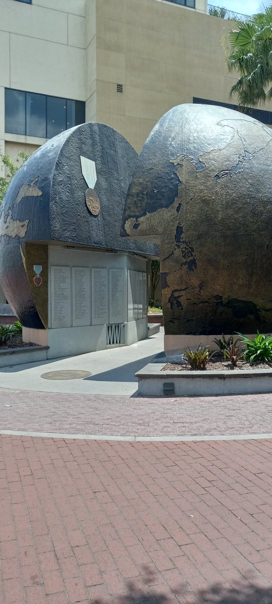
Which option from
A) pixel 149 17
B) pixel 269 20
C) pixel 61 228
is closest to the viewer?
pixel 61 228

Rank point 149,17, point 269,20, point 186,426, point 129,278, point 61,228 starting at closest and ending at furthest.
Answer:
point 186,426
point 61,228
point 129,278
point 269,20
point 149,17

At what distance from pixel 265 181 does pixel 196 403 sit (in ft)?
15.0

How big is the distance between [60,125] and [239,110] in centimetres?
1002

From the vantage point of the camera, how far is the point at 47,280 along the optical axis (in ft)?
39.5

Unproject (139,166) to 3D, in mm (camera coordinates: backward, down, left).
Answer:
(-9523, -2679, -65)

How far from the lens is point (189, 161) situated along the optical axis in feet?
30.1

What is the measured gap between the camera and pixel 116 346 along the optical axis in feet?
47.7

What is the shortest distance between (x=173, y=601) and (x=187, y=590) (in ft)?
0.44

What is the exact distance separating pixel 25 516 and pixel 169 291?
580 centimetres

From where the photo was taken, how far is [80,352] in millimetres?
13211

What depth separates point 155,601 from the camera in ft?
9.58

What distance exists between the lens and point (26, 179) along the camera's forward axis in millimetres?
11859

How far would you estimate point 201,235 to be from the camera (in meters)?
8.95

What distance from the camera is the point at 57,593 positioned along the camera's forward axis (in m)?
3.03

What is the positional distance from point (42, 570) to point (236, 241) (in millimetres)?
6927

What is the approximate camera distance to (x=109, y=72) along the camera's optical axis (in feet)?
84.6

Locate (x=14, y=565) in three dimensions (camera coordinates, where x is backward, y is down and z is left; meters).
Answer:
(-3.33, 1.83, 0.84)

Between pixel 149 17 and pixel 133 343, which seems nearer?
pixel 133 343

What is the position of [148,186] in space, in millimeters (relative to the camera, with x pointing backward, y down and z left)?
(-9289, -2234, -238)

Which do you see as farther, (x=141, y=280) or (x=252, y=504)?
(x=141, y=280)

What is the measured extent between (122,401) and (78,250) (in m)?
6.14

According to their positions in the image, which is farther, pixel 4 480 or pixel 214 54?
pixel 214 54
